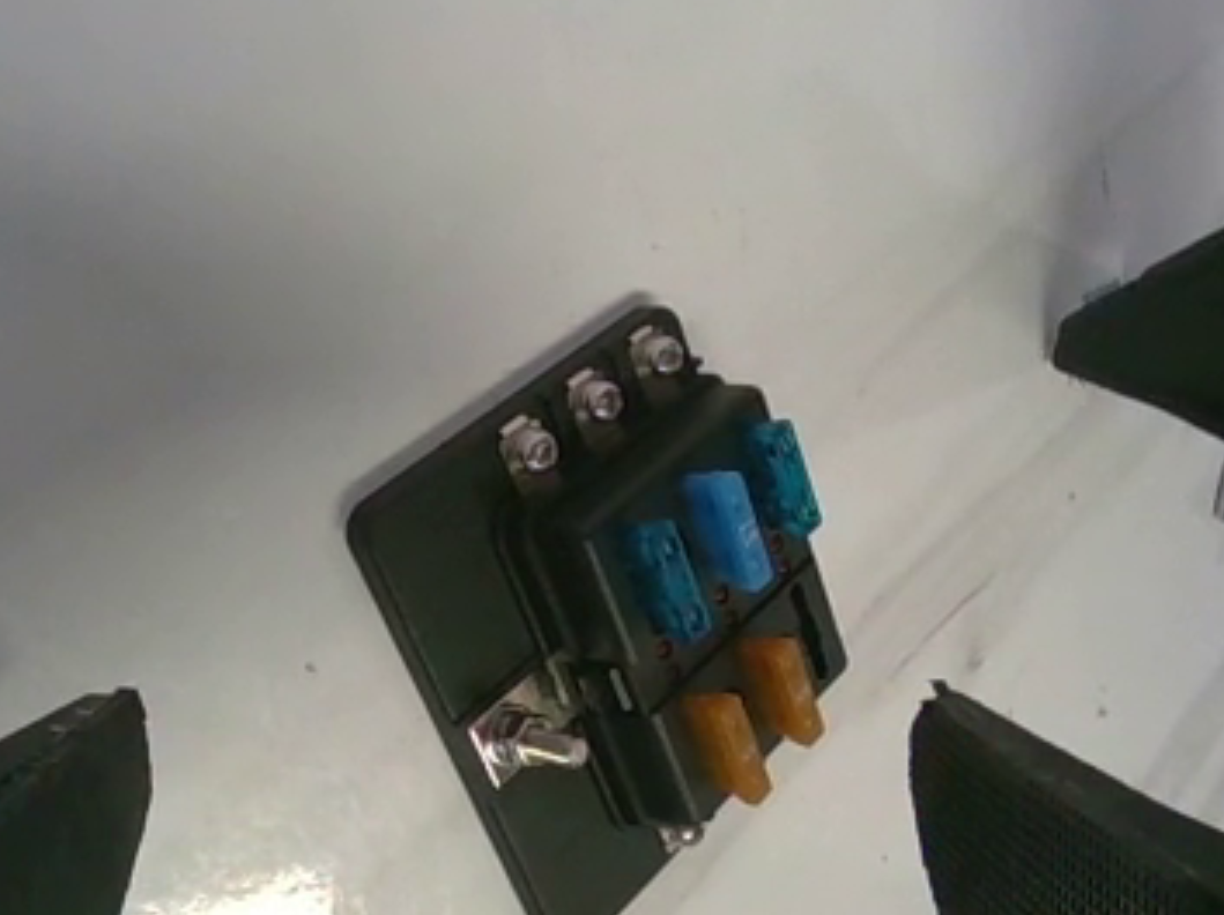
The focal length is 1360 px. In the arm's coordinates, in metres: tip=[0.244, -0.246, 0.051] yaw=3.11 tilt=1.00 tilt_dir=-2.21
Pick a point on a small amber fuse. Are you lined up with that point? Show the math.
Small amber fuse: pixel (716, 715)
Where the gripper would land, going straight down: (300, 663)
Offset right in the picture ≈ 0.052 m
Offset up in the picture ≈ -0.011 m
Picture right, in the arm's axes = (cos(yaw), sin(yaw)) = (cos(3.11), sin(3.11)) = (-1.000, 0.032)
Picture up, in the arm's axes = (-sin(yaw), cos(yaw)) = (-0.032, -1.000)
Move = offset right · picture right + offset up · picture up = 0.052 · (-1.000, 0.032) + (-0.011) · (-0.032, -1.000) = (-0.052, 0.013) m
New position = tip + move = (0.244, -0.246) + (-0.052, 0.013) = (0.192, -0.233) m
Distance to move = √((-0.052)² + 0.013²) = 0.054 m
Lined up (within 0.02 m)? 0.054 ≥ 0.02, so no
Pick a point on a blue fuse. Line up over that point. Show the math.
Blue fuse: pixel (722, 521)
Where the gripper would land, going straight down: (300, 663)
Offset right in the picture ≈ 0.051 m
Offset up in the picture ≈ 0.017 m
Picture right, in the arm's axes = (cos(yaw), sin(yaw)) = (cos(3.11), sin(3.11)) = (-1.000, 0.032)
Picture up, in the arm's axes = (-sin(yaw), cos(yaw)) = (-0.032, -1.000)
Move = offset right · picture right + offset up · picture up = 0.051 · (-1.000, 0.032) + 0.017 · (-0.032, -1.000) = (-0.052, -0.015) m
New position = tip + move = (0.244, -0.246) + (-0.052, -0.015) = (0.192, -0.261) m
Distance to move = √((-0.052)² + (-0.015)²) = 0.054 m
Lined up before the move (within 0.02 m)? 0.054 ≥ 0.02, so no
